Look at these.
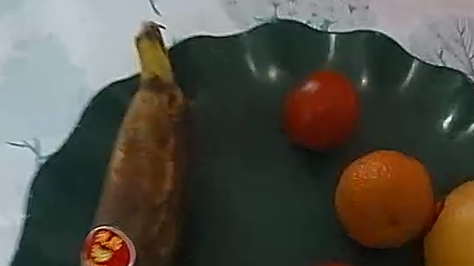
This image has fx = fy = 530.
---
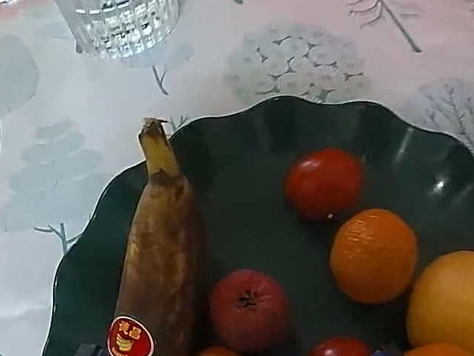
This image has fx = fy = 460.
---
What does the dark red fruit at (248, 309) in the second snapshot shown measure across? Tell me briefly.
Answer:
Close to 1.2 in.
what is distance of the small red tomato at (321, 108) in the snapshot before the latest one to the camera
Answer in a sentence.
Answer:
I'd say 8.7 in.
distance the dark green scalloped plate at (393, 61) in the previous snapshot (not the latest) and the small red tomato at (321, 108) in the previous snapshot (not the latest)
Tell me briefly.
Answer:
2.0 in or so.
